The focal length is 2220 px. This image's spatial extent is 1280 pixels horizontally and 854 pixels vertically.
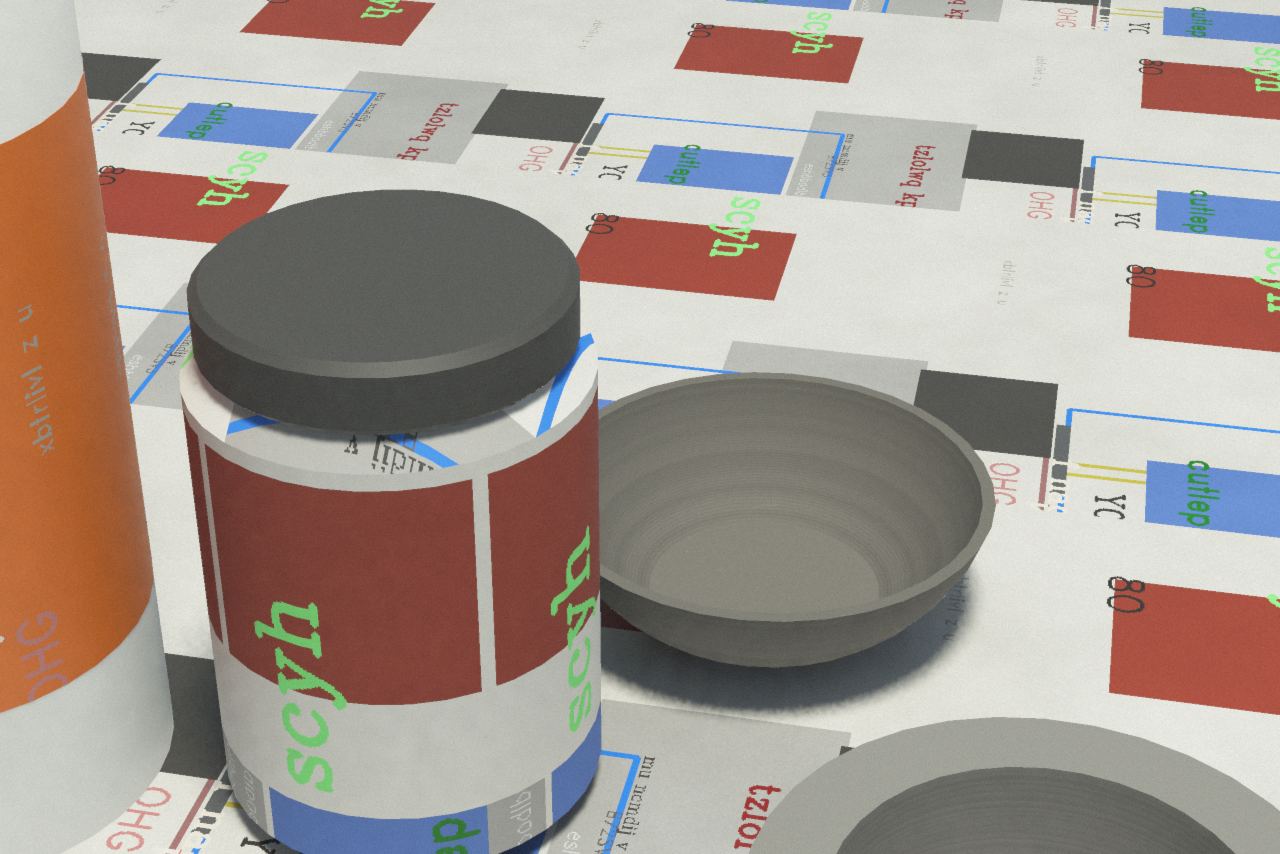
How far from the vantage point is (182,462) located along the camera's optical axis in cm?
58.5

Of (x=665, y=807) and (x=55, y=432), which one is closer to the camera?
(x=55, y=432)

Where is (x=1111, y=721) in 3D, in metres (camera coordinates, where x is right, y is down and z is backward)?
(0.105, 0.066, -0.495)

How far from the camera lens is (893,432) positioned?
0.55 m

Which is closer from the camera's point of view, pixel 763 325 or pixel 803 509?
pixel 803 509

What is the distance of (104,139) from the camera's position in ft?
2.49

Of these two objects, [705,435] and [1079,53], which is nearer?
[705,435]

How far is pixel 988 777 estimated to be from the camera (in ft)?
1.34

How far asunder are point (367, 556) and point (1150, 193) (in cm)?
39.8

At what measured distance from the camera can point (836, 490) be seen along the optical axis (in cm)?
55.4

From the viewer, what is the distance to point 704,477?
21.92 inches

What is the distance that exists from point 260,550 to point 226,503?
0.036ft

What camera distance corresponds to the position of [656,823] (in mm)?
466

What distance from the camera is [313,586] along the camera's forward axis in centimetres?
41.0

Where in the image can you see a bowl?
(782, 515)

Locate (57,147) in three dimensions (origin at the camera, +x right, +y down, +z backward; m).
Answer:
(-0.104, -0.050, -0.398)

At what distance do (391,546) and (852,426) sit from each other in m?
0.18

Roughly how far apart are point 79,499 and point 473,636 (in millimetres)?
81
